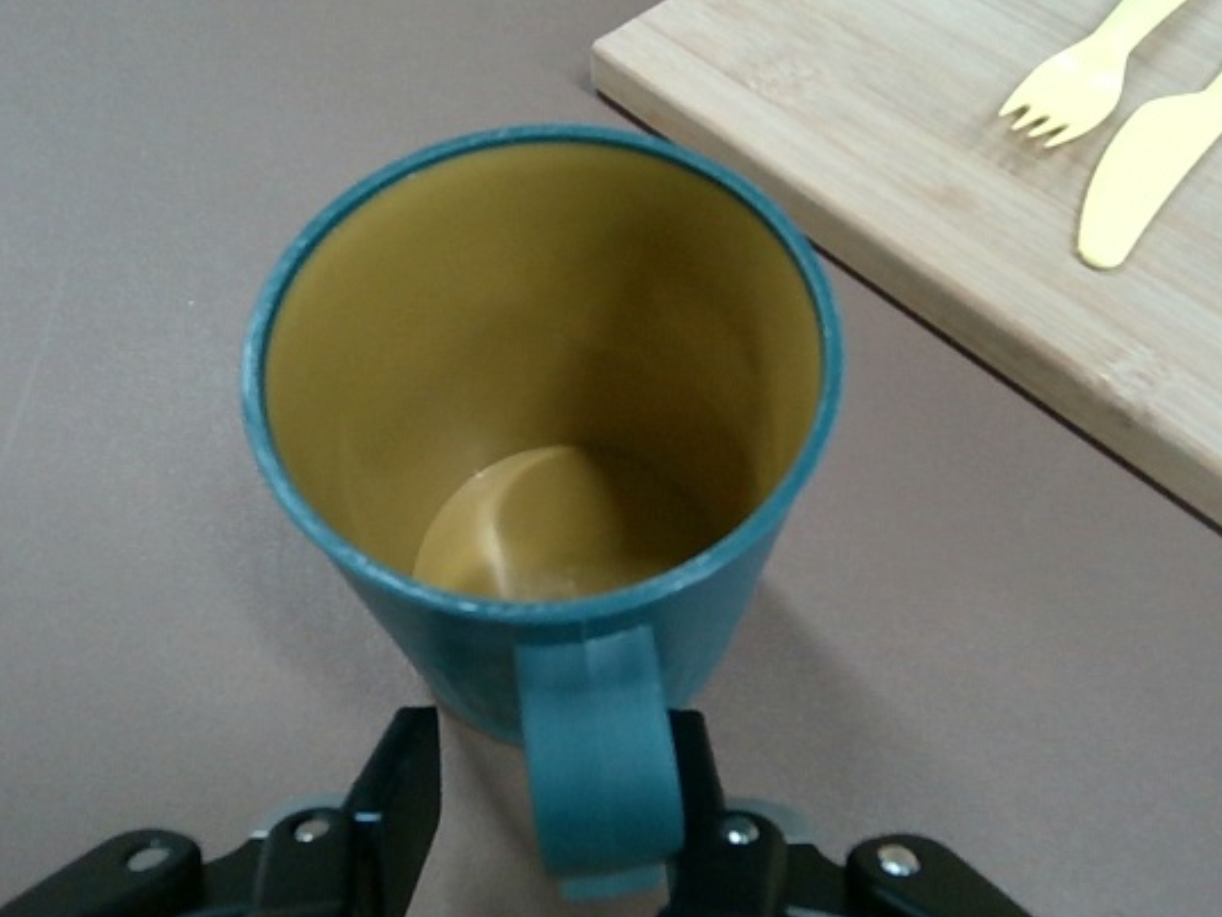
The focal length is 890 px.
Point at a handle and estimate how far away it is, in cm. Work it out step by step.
Position in the image: (548, 792)
Edge pixels: (526, 774), (673, 752)
Size in pixels = √((673 − 526)² + (774 − 752)²) = 149 px
Real size ≈ 1.8 cm
Distance = focal length × real size / size in pixels = 890 × 1.8 / 149 = 10.8 cm
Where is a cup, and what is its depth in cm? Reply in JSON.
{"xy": [539, 404], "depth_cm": 19.4}
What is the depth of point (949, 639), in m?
0.198
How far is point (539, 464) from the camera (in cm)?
20.8
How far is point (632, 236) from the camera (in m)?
0.148
